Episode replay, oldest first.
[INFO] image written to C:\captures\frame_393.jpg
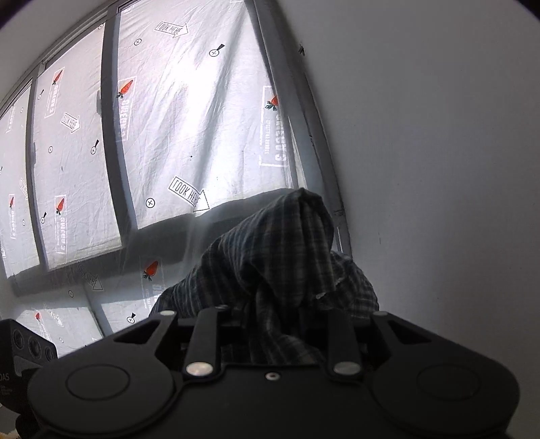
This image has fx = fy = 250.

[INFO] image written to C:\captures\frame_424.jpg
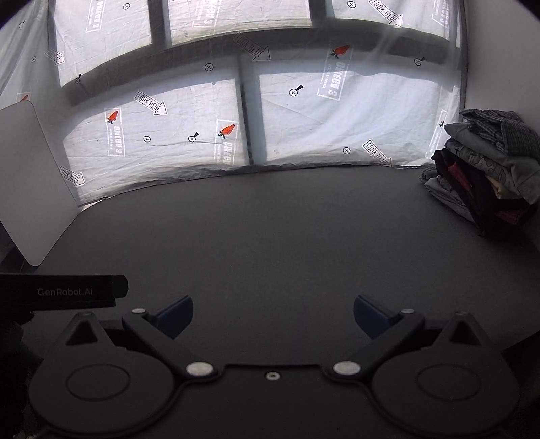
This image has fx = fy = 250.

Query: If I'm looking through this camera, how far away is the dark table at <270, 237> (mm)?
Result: ~565mm
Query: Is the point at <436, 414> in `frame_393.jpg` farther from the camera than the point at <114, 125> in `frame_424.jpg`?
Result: No
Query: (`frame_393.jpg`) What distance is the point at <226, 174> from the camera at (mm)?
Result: ~543mm
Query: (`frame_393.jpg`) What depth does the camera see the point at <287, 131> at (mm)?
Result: ~505mm
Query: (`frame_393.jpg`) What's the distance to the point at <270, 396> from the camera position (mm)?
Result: ~47mm
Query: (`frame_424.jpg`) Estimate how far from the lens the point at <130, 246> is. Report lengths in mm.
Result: ~584mm
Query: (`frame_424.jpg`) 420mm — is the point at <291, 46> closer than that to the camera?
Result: No
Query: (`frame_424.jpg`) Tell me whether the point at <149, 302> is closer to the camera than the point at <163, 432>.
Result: No
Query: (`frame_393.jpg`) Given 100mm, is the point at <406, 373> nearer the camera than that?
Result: Yes
